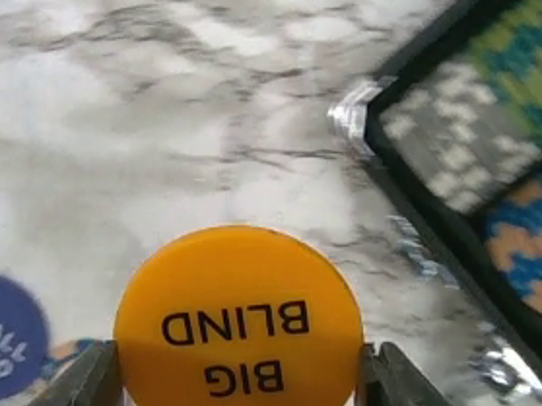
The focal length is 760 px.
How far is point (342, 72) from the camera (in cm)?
25.5
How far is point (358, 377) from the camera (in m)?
0.145
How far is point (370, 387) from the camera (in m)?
0.129
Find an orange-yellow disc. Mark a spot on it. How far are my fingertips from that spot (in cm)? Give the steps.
Where the fingertips would meet: pixel (257, 363), depth: about 14.9 cm
Orange-yellow disc: pixel (236, 327), depth: about 14.6 cm
Forward = object depth - fingertip depth = 14.6 - 14.9 = -0.3 cm
Right of the fingertips: about -0.4 cm
Down from the fingertips: about -0.7 cm
Straight-line distance = sqrt(forward^2 + right^2 + down^2) = sqrt((-0.3)^2 + (-0.4)^2 + (-0.7)^2) = 0.9 cm
